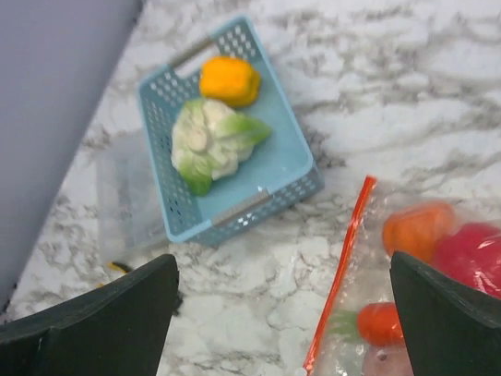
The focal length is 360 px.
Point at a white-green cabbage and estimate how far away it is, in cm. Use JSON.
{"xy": [214, 137], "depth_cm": 48.9}
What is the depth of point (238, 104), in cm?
55.5
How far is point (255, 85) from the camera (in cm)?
55.2
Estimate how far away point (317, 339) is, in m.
0.419
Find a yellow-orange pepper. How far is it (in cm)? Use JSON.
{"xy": [231, 81], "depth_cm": 52.7}
